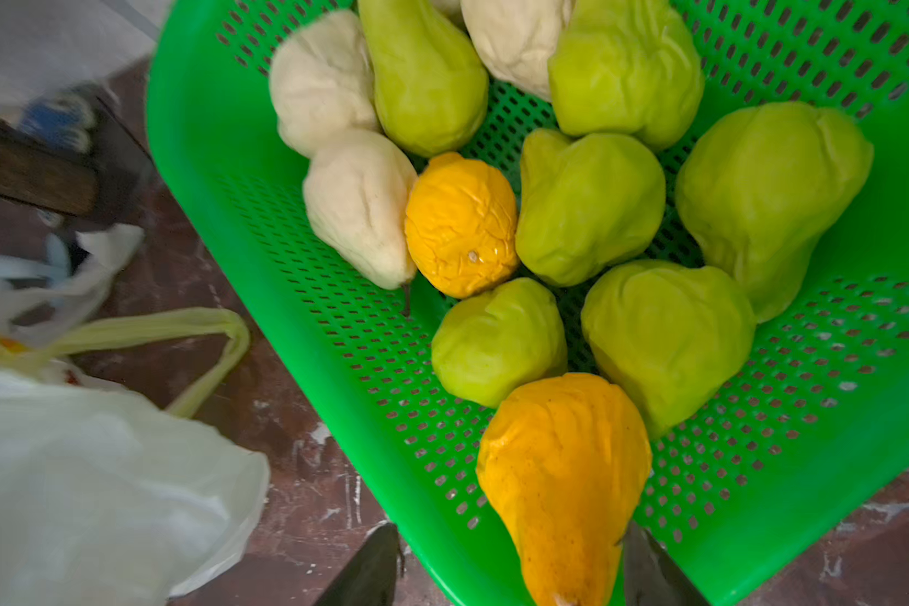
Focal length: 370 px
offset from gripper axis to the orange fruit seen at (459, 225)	2.5 centimeters to the left, then 5.0 centimeters up.
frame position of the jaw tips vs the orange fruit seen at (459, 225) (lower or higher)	Lower.
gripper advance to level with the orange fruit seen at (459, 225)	12.4 centimeters.
